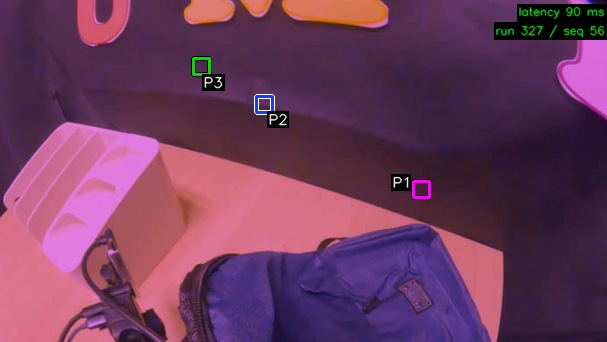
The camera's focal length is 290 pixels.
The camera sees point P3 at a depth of 51 cm.
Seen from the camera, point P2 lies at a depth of 51 cm.
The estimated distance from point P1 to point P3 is 47 cm.
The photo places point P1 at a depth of 48 cm.
